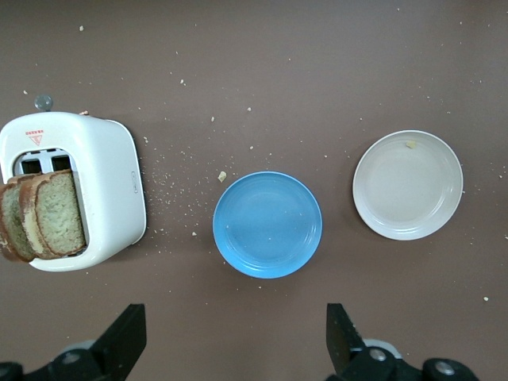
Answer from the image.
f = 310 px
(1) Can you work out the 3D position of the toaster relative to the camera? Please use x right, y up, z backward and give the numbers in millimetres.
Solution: (-285, 69, -406)
